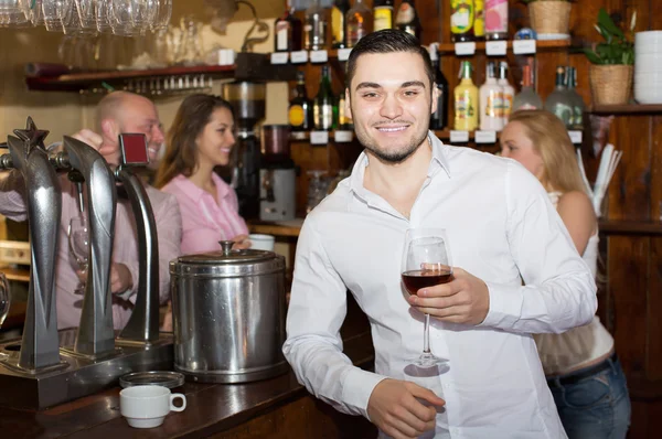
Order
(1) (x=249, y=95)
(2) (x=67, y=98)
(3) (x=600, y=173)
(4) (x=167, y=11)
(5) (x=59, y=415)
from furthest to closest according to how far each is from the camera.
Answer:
(2) (x=67, y=98), (1) (x=249, y=95), (3) (x=600, y=173), (4) (x=167, y=11), (5) (x=59, y=415)

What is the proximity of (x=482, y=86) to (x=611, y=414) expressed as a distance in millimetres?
1844

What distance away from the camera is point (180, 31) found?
5.14 metres

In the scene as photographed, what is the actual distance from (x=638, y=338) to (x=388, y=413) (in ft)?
8.85

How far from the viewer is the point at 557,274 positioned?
71.4 inches

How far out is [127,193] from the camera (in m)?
2.26

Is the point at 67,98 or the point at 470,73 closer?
the point at 470,73

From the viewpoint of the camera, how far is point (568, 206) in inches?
112

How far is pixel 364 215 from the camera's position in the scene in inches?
76.9

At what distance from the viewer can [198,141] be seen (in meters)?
3.83

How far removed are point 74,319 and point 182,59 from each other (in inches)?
104

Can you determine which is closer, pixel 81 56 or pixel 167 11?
pixel 167 11

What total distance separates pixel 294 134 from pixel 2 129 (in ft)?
5.35

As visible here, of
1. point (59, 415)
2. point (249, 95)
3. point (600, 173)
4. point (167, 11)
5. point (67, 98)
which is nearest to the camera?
point (59, 415)

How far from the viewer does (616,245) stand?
13.2 feet

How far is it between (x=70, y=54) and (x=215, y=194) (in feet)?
7.18

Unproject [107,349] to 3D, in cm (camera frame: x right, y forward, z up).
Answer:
(-53, 207, -31)

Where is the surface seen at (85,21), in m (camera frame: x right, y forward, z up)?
(-0.66, 2.33, 0.53)

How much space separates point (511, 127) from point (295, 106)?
1859 millimetres

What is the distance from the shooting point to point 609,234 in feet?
13.2

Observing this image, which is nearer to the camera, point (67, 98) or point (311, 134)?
point (311, 134)

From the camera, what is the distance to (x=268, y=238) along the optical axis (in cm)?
306

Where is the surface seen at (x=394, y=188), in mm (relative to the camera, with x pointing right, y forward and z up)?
(144, 1982, 71)
